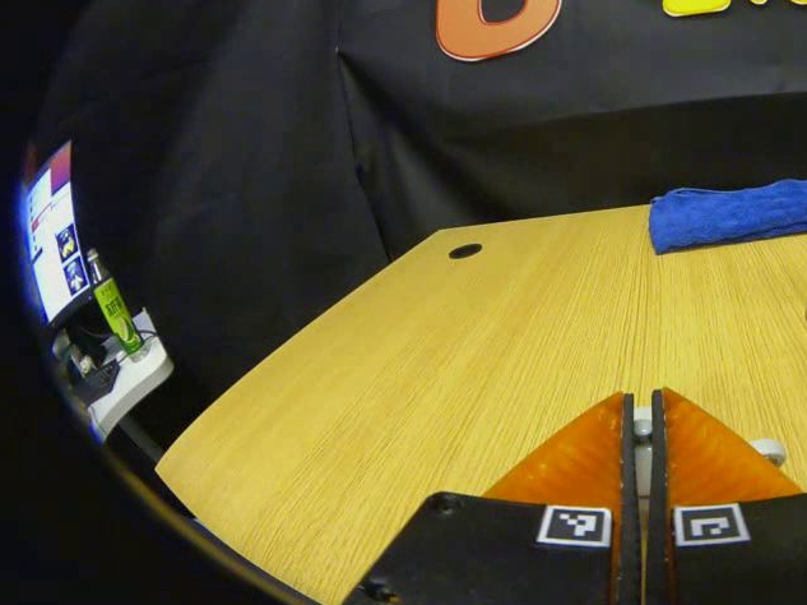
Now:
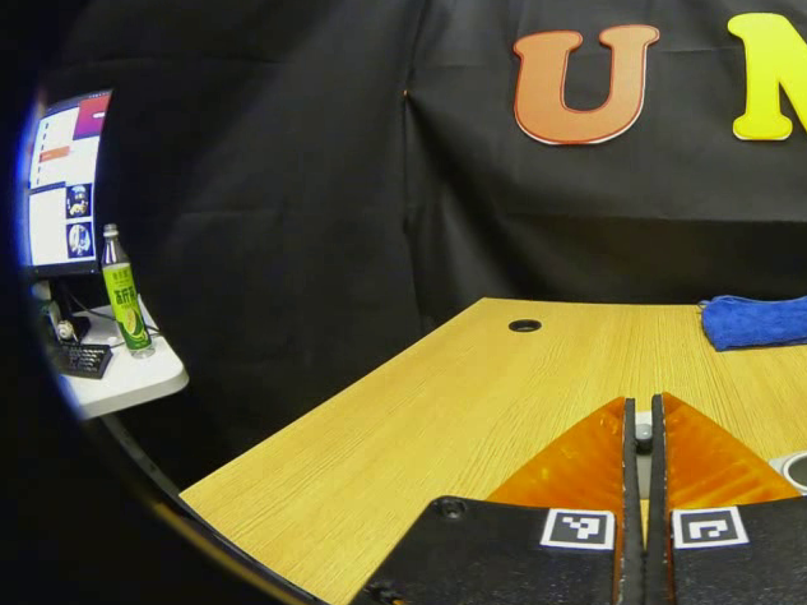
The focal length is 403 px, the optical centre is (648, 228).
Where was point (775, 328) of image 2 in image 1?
[728, 221]
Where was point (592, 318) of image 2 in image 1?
[535, 233]
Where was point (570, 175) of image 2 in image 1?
[499, 86]
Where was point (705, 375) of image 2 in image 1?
[640, 284]
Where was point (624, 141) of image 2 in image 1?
[547, 41]
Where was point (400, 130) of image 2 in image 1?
[340, 86]
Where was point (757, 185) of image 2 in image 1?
[702, 62]
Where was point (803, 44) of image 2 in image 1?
out of view
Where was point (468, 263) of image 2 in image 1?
[426, 197]
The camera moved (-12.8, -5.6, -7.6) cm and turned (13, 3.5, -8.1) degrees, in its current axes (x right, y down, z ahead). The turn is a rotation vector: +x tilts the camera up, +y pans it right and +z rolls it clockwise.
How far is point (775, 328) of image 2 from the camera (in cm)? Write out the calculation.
Same point in image 1: (728, 221)
Lens distortion: too large to triangulate
Estimated depth ≈ 57.7 cm
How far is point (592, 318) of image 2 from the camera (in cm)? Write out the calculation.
Same point in image 1: (535, 233)
Lens distortion: too large to triangulate
Estimated depth ≈ 68.1 cm
